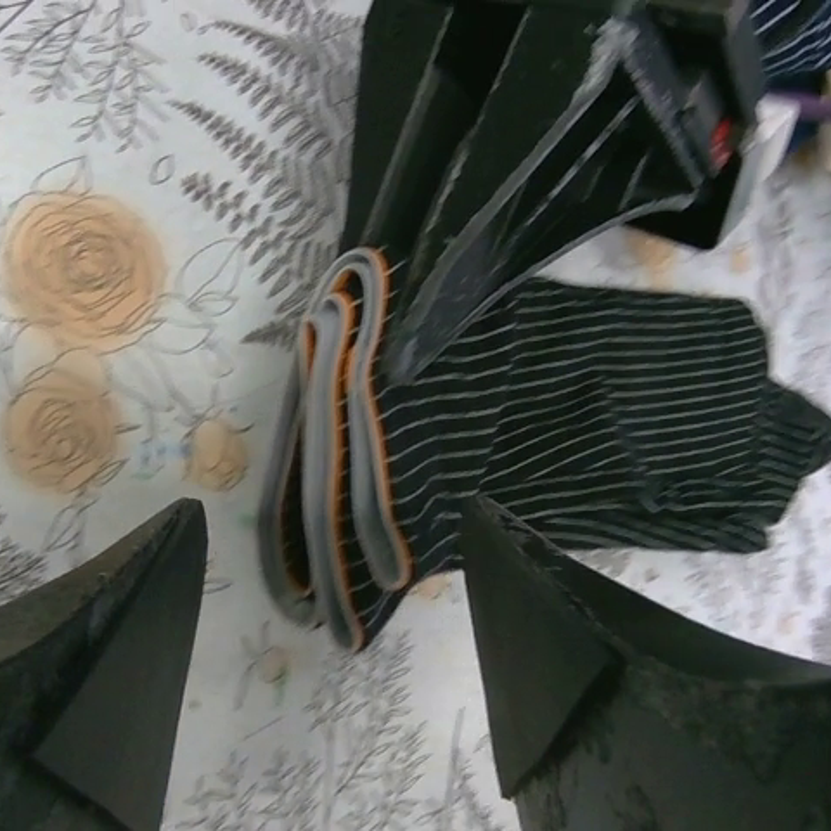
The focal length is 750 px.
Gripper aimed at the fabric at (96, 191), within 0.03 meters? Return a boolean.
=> false
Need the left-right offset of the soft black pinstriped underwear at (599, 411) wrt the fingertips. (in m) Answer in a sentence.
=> Lining my fingers up with the soft black pinstriped underwear at (599, 411) takes a sideways move of 0.096 meters right.
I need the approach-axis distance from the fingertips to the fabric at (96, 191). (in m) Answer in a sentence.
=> The forward distance from the fingertips along the approach axis to the fabric at (96, 191) is 0.085 meters.
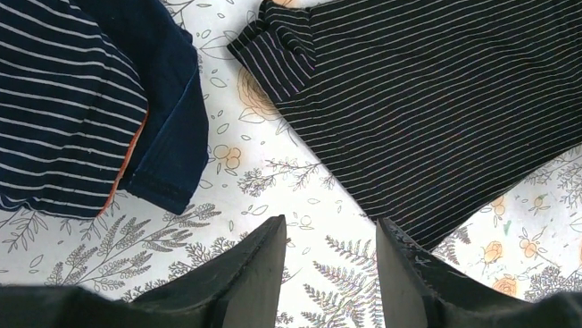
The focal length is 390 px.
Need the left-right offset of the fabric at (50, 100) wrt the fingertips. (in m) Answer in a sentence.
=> Lining my fingers up with the fabric at (50, 100) takes a sideways move of 0.115 meters left.
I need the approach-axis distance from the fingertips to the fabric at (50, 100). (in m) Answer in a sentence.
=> The forward distance from the fingertips along the approach axis to the fabric at (50, 100) is 0.043 meters.
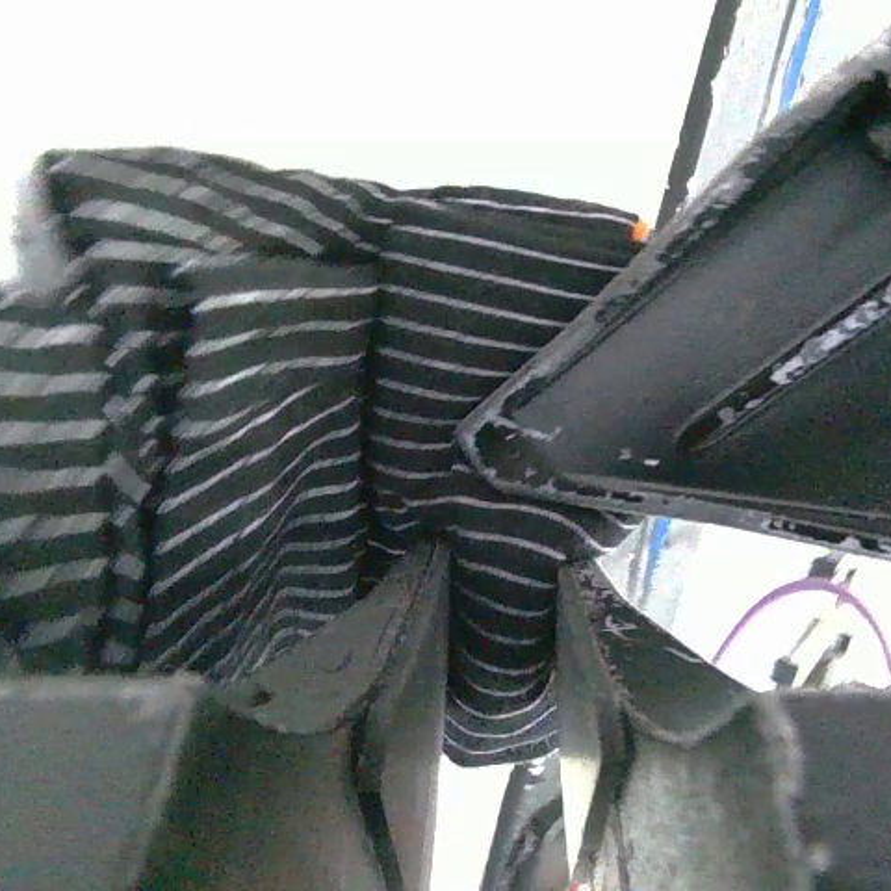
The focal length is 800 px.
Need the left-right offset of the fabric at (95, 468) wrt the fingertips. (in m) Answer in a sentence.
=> Lining my fingers up with the fabric at (95, 468) takes a sideways move of 0.049 meters left.
